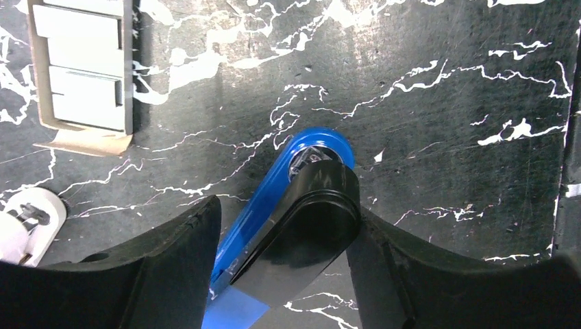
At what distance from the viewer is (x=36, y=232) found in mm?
164

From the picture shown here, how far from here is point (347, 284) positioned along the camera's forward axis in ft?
0.614

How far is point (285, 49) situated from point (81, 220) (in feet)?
0.498

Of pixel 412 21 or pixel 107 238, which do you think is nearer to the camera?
pixel 412 21

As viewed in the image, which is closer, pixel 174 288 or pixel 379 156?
pixel 174 288

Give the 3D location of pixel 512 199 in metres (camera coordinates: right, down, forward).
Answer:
(0.129, 0.018, 0.166)

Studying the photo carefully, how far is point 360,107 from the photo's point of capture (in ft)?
0.486

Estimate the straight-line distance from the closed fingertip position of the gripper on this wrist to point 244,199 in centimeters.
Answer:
2.7

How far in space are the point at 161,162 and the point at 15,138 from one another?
7.8 centimetres

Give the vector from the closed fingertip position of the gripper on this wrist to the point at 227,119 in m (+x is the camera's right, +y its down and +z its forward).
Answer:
(-0.027, -0.042, 0.002)

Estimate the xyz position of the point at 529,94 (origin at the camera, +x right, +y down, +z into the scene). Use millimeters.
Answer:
(122, -36, 145)

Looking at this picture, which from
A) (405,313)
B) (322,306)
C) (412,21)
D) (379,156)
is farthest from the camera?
(322,306)

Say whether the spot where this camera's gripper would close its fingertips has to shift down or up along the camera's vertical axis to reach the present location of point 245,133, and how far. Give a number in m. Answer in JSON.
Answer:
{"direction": "up", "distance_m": 0.035}

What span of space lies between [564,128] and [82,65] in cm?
24.0

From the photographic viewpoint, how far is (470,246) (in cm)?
17.7

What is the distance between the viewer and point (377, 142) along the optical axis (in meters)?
0.155

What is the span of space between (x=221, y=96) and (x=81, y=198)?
10.2 cm

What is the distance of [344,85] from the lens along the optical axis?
145 millimetres

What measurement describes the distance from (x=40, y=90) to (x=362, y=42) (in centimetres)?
15.2

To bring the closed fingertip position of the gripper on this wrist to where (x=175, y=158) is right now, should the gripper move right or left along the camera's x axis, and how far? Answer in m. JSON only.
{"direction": "left", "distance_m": 0.057}

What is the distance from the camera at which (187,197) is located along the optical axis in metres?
0.166

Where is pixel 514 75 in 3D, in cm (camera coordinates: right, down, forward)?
(11.1, -4.5, 14.2)

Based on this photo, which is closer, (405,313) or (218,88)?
(405,313)

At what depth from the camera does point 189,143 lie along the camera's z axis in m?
0.155

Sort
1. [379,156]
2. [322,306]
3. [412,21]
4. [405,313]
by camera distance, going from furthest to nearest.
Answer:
[322,306]
[379,156]
[412,21]
[405,313]

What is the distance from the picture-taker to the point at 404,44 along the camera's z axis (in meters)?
0.138

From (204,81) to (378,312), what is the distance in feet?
0.402
